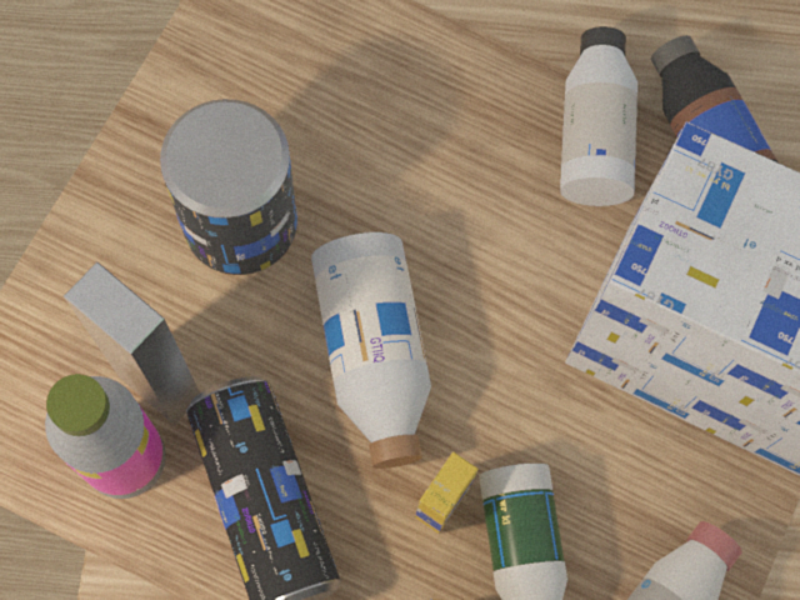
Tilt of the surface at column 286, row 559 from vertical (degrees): 87
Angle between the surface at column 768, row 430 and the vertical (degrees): 0
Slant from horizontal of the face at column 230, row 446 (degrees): 17
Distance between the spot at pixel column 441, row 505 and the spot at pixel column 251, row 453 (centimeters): 11.4
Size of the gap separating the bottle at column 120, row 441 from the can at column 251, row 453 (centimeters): 2.0
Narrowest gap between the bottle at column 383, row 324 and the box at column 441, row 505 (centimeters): 1.5
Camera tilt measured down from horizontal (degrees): 72
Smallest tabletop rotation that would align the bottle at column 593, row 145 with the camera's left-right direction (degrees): 85
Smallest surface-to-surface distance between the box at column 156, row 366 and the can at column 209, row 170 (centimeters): 6.5
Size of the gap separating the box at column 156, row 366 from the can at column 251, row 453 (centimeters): 0.5
